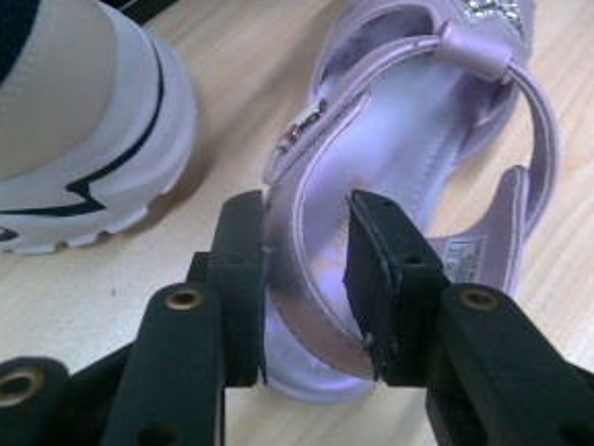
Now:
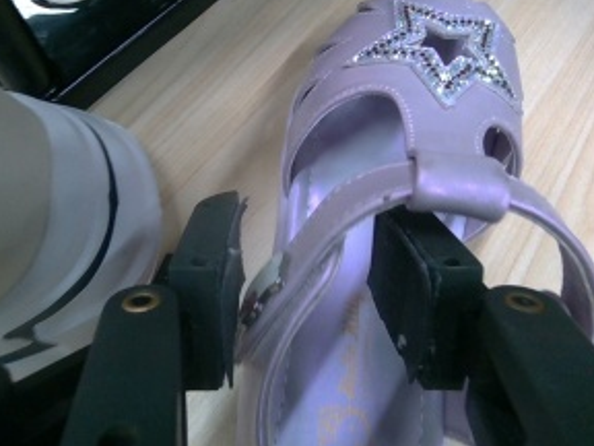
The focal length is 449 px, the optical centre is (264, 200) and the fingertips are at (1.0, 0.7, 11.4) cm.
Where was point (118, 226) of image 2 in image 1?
[163, 112]
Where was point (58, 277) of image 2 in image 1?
[113, 142]
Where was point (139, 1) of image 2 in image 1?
out of view
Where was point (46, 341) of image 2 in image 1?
[97, 201]
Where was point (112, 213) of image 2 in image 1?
[159, 100]
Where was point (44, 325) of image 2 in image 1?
[97, 184]
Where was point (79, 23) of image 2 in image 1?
out of view
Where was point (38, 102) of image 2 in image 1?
[106, 6]
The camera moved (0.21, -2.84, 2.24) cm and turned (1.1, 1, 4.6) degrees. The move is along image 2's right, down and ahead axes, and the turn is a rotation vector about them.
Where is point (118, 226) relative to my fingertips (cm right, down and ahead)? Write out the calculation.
Same point in image 1: (163, 112)
Lens distortion: small
Without the rotation = (163, 112) rotated by (-1.1, -1, -4.6) degrees = (149, 129)
Disparity in y = 129 - 226 = -97 px
Pixels from centre = 129 - 200 = -71 px
Depth = (focal length · move down - pixels from centre · move ahead) / disparity = (449 · (-2.84) - (-71) · 2.24) / (-97) = (-1275.16 - (-159.04)) / (-97) = -1116.12 / (-97) = 11.5 cm
Right of the camera = (x - centre x) · depth / focal length = (118 - 264) · 11.5 / 449 = -3.7 cm
Down from the camera = (y - centre y) · depth / focal length = (226 - 200) · 11.5 / 449 = 0.7 cm
From the fingertips = (right, down, depth) - fingertips = (-3.7, 0.7, 11.5) - (1.0, 0.7, 11.4) = (-4.7, 0.0, 0.1) cm
Would the fingertips close on that exact spot? maybe
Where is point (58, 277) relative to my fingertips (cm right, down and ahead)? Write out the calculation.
Same point in image 1: (113, 142)
Lens distortion: small
Without the rotation = (113, 142) rotated by (-1.1, -1, -4.6) degrees = (101, 163)
Disparity in y = 163 - 277 = -114 px
Pixels from centre = 163 - 200 = -37 px
Depth = (focal length · move down - pixels from centre · move ahead) / disparity = (449 · (-2.84) - (-37) · 2.24) / (-114) = (-1275.16 - (-82.88)) / (-114) = -1192.28 / (-114) = 10.5 cm
Right of the camera = (x - centre x) · depth / focal length = (58 - 264) · 10.5 / 449 = -4.8 cm
Down from the camera = (y - centre y) · depth / focal length = (277 - 200) · 10.5 / 449 = 1.8 cm
From the fingertips = (right, down, depth) - fingertips = (-4.8, 1.8, 10.5) - (1.0, 0.7, 11.4) = (-5.8, 1.1, -0.9) cm
Would the fingertips close on that exact spot? no
